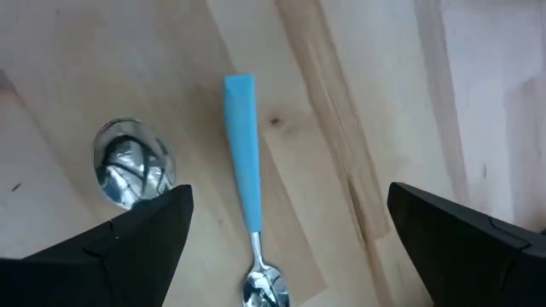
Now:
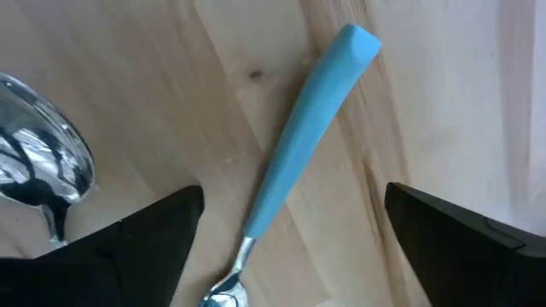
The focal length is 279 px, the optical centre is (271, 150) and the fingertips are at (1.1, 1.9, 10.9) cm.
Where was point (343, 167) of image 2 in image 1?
[332, 182]
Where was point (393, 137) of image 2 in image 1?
[367, 163]
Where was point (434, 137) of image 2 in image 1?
[395, 163]
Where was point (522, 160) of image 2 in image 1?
[460, 179]
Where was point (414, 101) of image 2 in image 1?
[378, 138]
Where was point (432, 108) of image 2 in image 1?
[391, 142]
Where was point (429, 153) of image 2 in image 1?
[393, 175]
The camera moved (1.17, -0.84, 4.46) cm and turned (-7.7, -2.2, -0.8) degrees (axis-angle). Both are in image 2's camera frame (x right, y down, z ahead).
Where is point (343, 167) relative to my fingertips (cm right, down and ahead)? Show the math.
Same point in image 1: (332, 182)
Lens distortion: small
Corrected for the turn = (332, 182) rotated by (7.7, 2.2, 0.8) degrees = (343, 145)
Disparity in y = 145 − 167 = -22 px
Pixels from centre = 145 − 150 = -5 px
Depth = (focal length × move down − pixels from centre × move ahead) ÷ disparity = (279 × (-0.84) − (-5) × 4.46) ÷ (-22) = (-234.36 − (-22.3)) ÷ (-22) = -212.06 ÷ (-22) = 9.6 cm
Right of the camera = (x − centre x) × depth ÷ focal length = (343 − 271) × 9.6 ÷ 279 = 2.5 cm
Down from the camera = (y − centre y) × depth ÷ focal length = (167 − 150) × 9.6 ÷ 279 = 0.6 cm
Offset = (right, down, depth) − fingertips = (2.5, 0.6, 9.6) − (1.1, 1.9, 10.9) = (1.4, -1.3, -1.3) cm
Would closing now pinch that exact spot? maybe
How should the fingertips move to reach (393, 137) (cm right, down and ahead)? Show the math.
Same point in image 1: (367, 163)
Lens distortion: small
Corrected for the turn = (367, 163) rotated by (7.7, 2.2, 0.8) degrees = (379, 127)
Disparity in x = 379 − 393 = -14 px
Pixels from centre = 379 − 271 = 108 px
Depth = (focal length × move right − pixels from centre × move ahead) ÷ disparity = (279 × 1.17 − 108 × 4.46) ÷ (-14) = (326.43 − 481.68) ÷ (-14) = -155.25 ÷ (-14) = 11.1 cm
Right of the camera = (x − centre x) × depth ÷ focal length = (393 − 271) × 11.1 ÷ 279 = 4.9 cm
Down from the camera = (y − centre y) × depth ÷ focal length = (137 − 150) × 11.1 ÷ 279 = -0.5 cm
Offset = (right, down, depth) − fingertips = (4.9, -0.5, 11.1) − (1.1, 1.9, 10.9) = (3.8, -2.4, 0.2) cm
Would closing now pinch that exact spot? no
